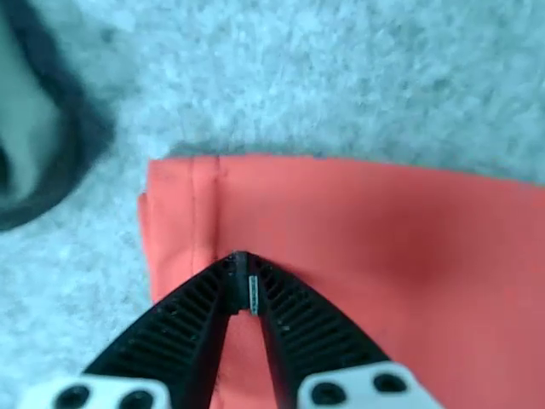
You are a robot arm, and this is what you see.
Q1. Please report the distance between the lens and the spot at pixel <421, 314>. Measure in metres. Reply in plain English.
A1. In this image, the depth of the spot at pixel <421, 314> is roughly 0.119 metres.

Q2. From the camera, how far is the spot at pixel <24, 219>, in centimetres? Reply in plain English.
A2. The spot at pixel <24, 219> appears at a camera distance of 10.7 centimetres.

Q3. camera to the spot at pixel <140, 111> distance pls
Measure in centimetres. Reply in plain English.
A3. From the viewpoint of this photo, the spot at pixel <140, 111> is 10.4 centimetres away.

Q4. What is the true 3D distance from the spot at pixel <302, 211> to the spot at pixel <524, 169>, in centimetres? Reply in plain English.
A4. Going straight from the spot at pixel <302, 211> to the spot at pixel <524, 169> covers 6.4 centimetres.

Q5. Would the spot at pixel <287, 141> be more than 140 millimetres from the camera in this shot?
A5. No

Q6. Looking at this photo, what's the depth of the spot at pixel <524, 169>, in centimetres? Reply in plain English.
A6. From where the picture was taken, the spot at pixel <524, 169> is about 11.0 centimetres away.

